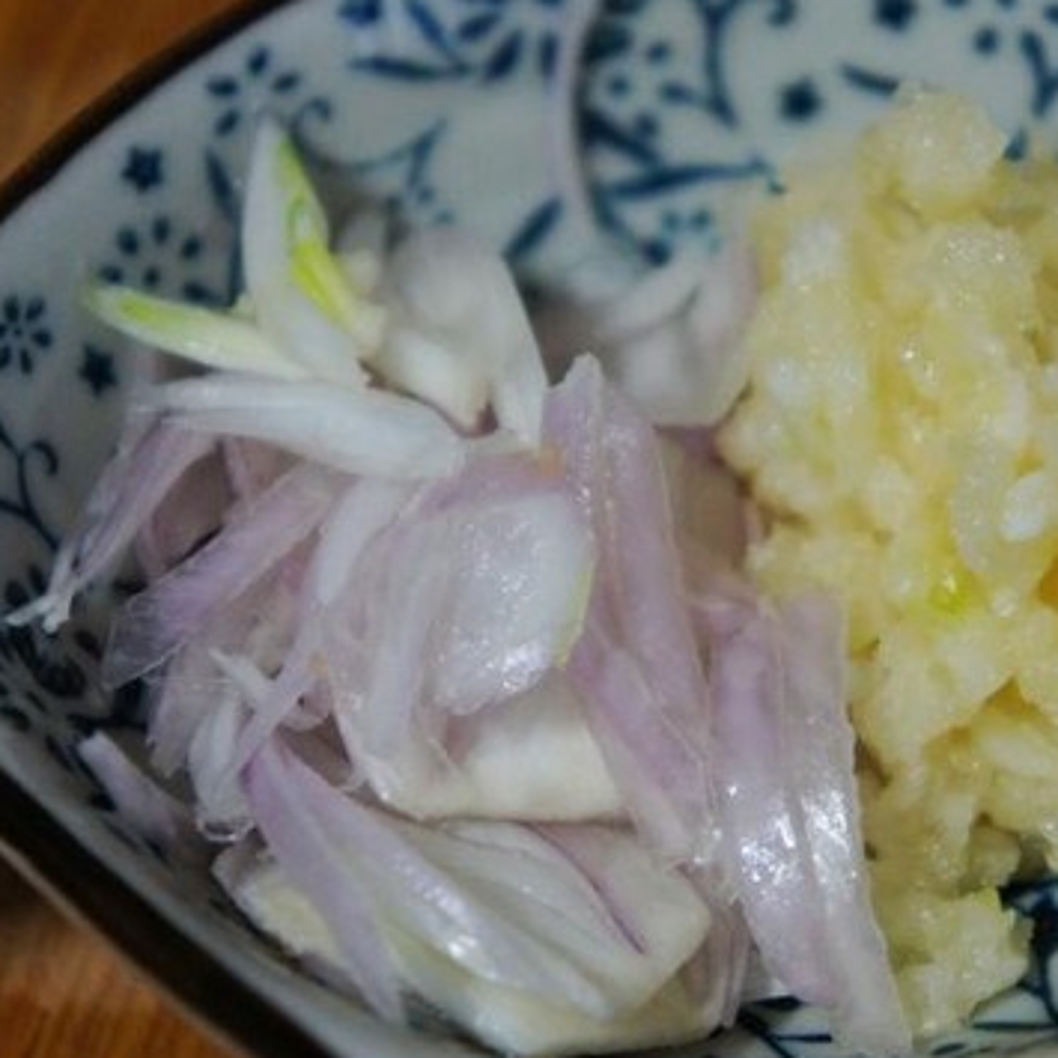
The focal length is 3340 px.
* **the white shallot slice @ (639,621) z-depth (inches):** 8
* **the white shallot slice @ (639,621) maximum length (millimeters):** 29
